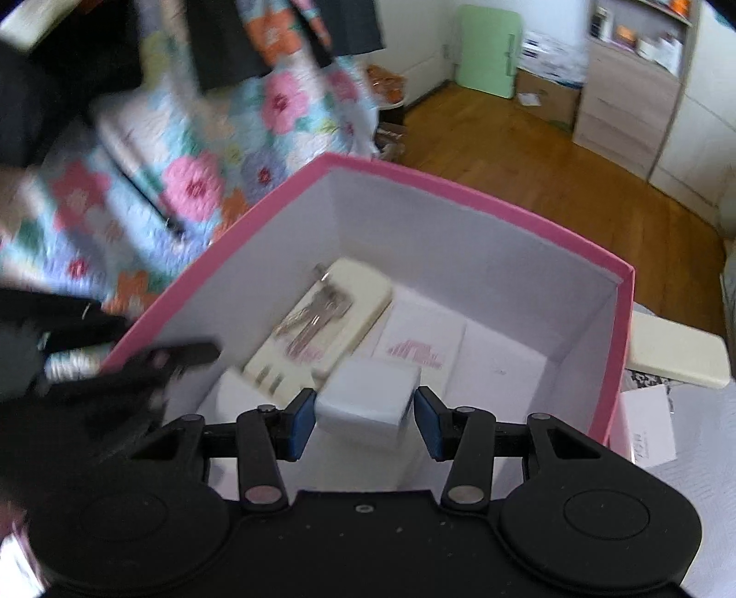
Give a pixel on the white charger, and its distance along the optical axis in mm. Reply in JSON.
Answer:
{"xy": [368, 399], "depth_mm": 128}

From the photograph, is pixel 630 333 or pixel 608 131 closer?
pixel 630 333

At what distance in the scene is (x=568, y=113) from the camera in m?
1.418

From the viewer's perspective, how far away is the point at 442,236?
21.4 cm

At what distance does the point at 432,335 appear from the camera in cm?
23.1

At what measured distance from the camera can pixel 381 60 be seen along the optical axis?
1369 millimetres

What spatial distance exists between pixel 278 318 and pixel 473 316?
145mm

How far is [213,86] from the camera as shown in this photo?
1.919 ft

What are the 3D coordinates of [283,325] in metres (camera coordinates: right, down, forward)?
(-0.061, 0.019, 0.246)

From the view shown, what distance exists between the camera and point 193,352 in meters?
0.165

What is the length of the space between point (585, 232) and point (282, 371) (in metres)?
1.303

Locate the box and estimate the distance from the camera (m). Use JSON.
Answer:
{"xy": [483, 199], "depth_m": 0.176}

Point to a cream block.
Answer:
[676,351]

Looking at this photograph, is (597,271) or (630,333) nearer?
(597,271)

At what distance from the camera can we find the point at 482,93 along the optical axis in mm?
1811

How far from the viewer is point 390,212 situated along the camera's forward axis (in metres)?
0.225

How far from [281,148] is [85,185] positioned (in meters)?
0.514

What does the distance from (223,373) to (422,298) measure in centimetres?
15.8

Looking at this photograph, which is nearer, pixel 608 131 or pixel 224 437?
pixel 224 437

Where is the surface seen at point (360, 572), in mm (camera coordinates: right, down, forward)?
(-1, 39, 38)
